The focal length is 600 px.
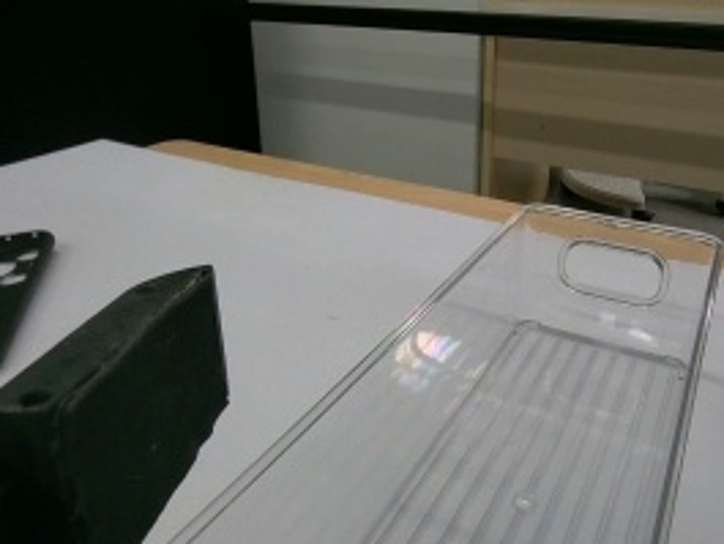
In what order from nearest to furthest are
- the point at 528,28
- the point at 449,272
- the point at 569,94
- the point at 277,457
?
the point at 277,457
the point at 449,272
the point at 528,28
the point at 569,94

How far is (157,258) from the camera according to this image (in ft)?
1.44

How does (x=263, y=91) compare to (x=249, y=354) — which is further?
(x=263, y=91)

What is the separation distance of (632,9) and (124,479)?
1.41 m

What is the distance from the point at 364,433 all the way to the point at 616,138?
53.85 inches

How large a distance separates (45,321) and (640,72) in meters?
1.30

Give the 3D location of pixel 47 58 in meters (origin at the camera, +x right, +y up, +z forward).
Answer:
(-0.722, 0.497, 1.464)

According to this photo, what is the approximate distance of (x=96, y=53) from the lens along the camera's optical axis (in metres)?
1.54

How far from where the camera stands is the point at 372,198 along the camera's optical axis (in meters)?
0.52

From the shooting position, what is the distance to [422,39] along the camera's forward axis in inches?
60.03

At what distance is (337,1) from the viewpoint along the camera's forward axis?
1602 mm

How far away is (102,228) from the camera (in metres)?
0.49

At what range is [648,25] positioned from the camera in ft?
3.09

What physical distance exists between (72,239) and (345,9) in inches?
38.64

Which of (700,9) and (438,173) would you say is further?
(438,173)

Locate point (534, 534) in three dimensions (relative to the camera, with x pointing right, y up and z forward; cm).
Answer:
(6.3, -9.5, 21.2)

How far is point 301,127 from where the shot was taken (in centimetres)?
188.2

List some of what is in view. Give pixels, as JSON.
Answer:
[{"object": "clear tray", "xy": [547, 416]}]
